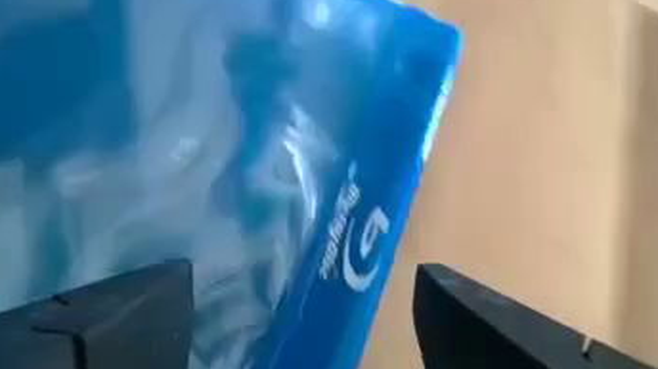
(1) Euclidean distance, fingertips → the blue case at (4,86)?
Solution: 7.2 cm
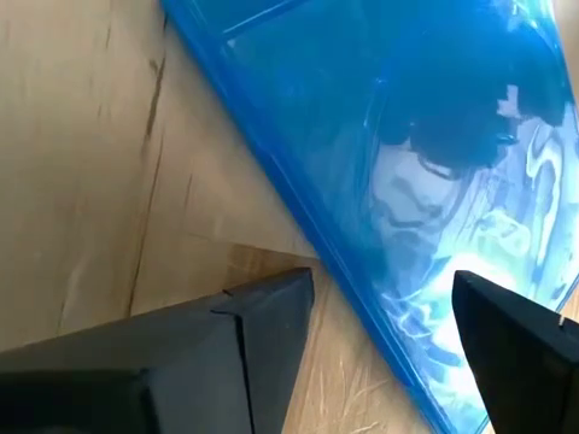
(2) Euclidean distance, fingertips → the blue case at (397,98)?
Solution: 5.8 cm
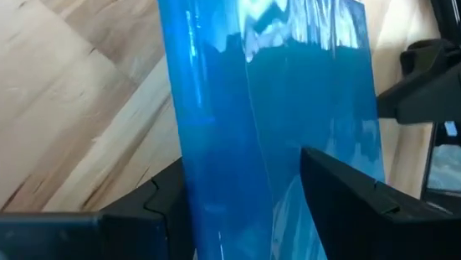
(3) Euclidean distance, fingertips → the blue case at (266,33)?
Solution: 5.2 cm
